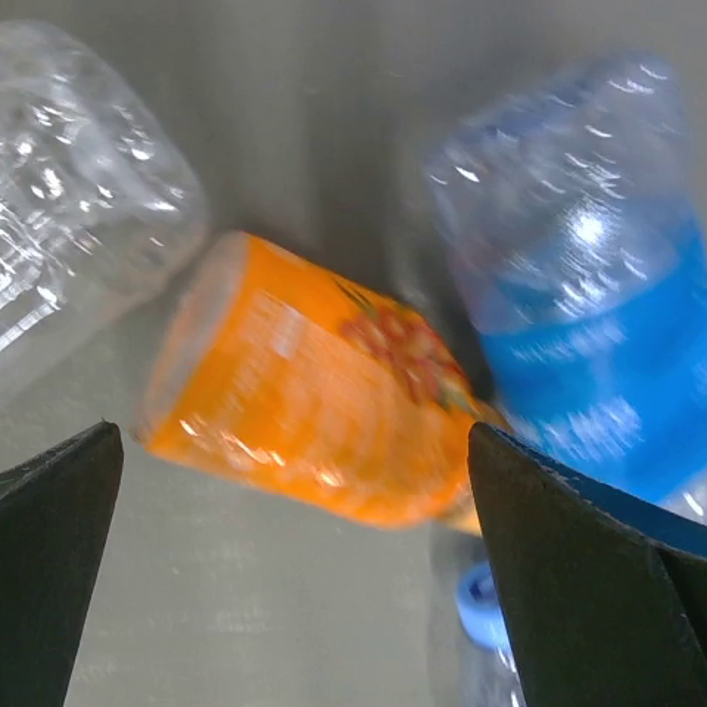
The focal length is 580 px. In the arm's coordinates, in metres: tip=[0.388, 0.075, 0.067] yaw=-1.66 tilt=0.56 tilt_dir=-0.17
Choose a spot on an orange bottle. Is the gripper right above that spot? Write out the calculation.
Orange bottle: at (301, 386)
Going straight down, the gripper lands at: (294, 436)
Gap right in the picture ≈ 0.001 m
Gap up in the picture ≈ 0.016 m
Picture right, in the arm's axes = (cos(yaw), sin(yaw)) = (cos(-1.66), sin(-1.66)) = (-0.089, -0.996)
Picture up, in the arm's axes = (-sin(yaw), cos(yaw)) = (0.996, -0.089)
Move = gap right × picture right + gap up × picture up = 0.001 × (-0.089, -0.996) + 0.016 × (0.996, -0.089) = (0.016, -0.002) m
Goal = tip + move = (0.388, 0.075) + (0.016, -0.002) = (0.404, 0.073) m
Distance to move = √(0.016² + (-0.002)²) = 0.016 m
Lined up (within 0.02 m)? 0.016 < 0.02, so yes
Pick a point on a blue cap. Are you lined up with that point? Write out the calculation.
Blue cap: at (477, 600)
Going straight down, the gripper lands at: (294, 436)
Gap right in the picture ≈ 0.067 m
Gap up in the picture ≈ -0.079 m
Picture right, in the arm's axes = (cos(yaw), sin(yaw)) = (cos(-1.66), sin(-1.66)) = (-0.089, -0.996)
Picture up, in the arm's axes = (-sin(yaw), cos(yaw)) = (0.996, -0.089)
Move = gap right × picture right + gap up × picture up = 0.067 × (-0.089, -0.996) + (-0.079) × (0.996, -0.089) = (-0.085, -0.060) m
Goal = tip + move = (0.388, 0.075) + (-0.085, -0.060) = (0.303, 0.015) m
Distance to move = √((-0.085)² + (-0.060)²) = 0.104 m
Lined up (within 0.02 m)? 0.104 ≥ 0.02, so no
